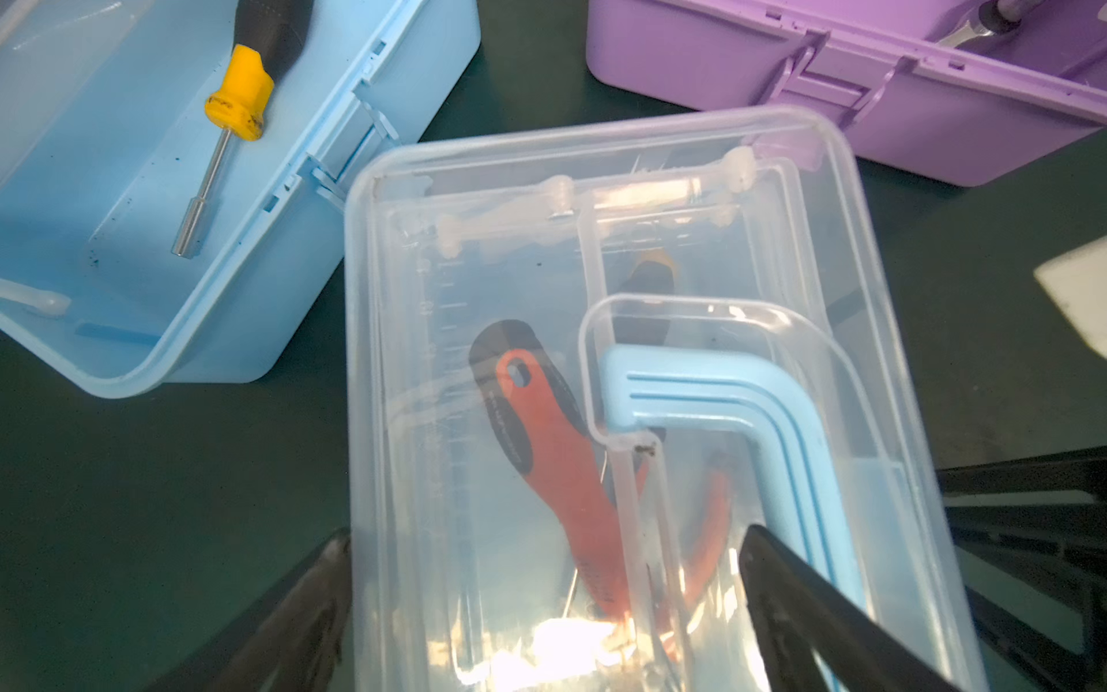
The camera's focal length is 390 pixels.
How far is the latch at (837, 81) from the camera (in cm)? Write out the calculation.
Real size: about 4.7 cm
Edge pixels: (783, 64), (881, 95)
Size in the image = sqrt((881 - 783)^2 + (95 - 64)^2) = 103 px
Depth = focal length * real size / size in the image = 390 * 4.7 / 103 = 17.8 cm
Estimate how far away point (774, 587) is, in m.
0.083
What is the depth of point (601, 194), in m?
0.138
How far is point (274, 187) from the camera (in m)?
0.162
